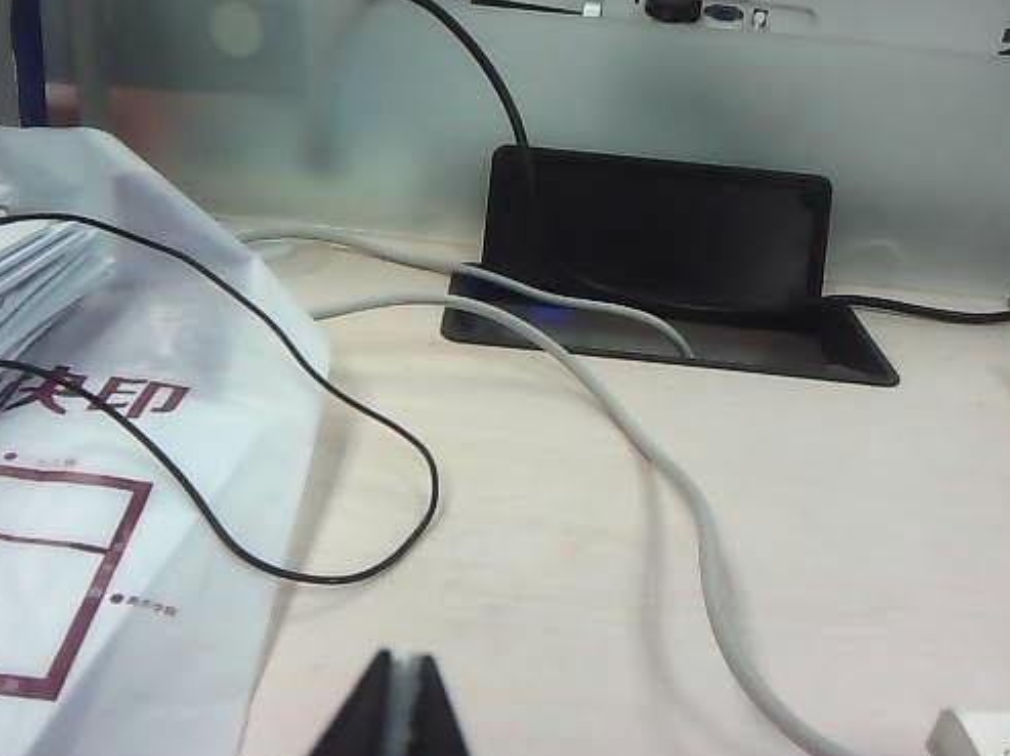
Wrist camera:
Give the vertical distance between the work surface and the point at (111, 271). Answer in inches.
2.0 in

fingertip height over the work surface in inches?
6.8 in

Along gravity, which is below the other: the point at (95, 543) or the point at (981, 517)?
The point at (981, 517)

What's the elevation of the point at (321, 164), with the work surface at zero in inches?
1.8 in

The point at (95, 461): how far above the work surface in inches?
1.2 in

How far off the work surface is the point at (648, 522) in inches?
0.0 in

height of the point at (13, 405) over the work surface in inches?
1.3 in

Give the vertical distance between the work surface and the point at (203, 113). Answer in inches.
2.9 in

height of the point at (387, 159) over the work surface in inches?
2.1 in

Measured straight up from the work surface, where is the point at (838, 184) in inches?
2.7 in

